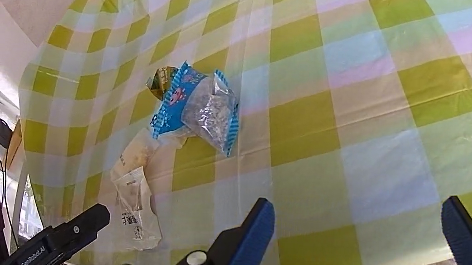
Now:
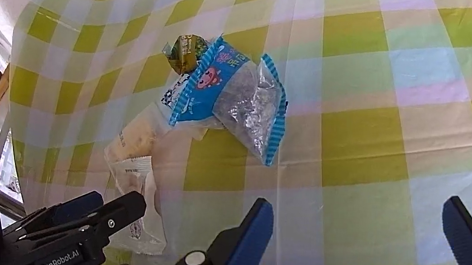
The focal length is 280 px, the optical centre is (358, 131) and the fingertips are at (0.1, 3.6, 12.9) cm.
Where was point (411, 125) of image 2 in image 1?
[341, 103]
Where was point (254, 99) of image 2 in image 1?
[210, 105]
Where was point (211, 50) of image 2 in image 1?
[178, 75]
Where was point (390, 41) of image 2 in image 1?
[325, 37]
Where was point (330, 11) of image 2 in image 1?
[276, 23]
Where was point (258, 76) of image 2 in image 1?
[213, 86]
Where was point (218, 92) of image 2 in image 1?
[184, 104]
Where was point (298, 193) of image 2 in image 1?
[254, 176]
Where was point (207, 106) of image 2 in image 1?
[177, 117]
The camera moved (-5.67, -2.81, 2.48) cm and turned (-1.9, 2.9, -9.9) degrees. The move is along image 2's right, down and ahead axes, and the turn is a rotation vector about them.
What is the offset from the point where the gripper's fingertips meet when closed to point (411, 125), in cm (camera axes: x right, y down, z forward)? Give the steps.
In image 1: (341, 103)
Lens distortion: small
Corrected for the turn = (341, 103) rotated by (1.9, -2.9, 9.9) degrees = (333, 90)
Shift in x = 333 - 411 = -78 px
Pixels from centre = 333 - 358 = -25 px
Depth = (focal length * move right - pixels from centre * move ahead) / shift = (280 * (-5.67) - (-25) * 2.48) / (-78) = (-1587.6 - (-62)) / (-78) = -1525.6 / (-78) = 19.6 cm
Right of the camera = (x - centre x) * depth / focal length = (411 - 358) * 19.6 / 280 = 3.7 cm
Down from the camera = (y - centre y) * depth / focal length = (125 - 131) * 19.6 / 280 = -0.4 cm
Offset = (right, down, depth) - fingertips = (3.7, -0.4, 19.6) - (0.1, 3.6, 12.9) = (3.6, -4.0, 6.7) cm
Is that point where the fingertips would close? no
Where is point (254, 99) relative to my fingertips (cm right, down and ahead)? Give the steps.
In image 1: (210, 105)
Lens distortion: too large to triangulate
Estimated depth ~ 17.2 cm
Right of the camera ~ -6.8 cm
Down from the camera ~ -2.0 cm
Offset = (right, down, depth) - fingertips = (-6.8, -2.0, 17.2) - (0.1, 3.6, 12.9) = (-6.9, -5.6, 4.3) cm
Is that point where the fingertips would close? no
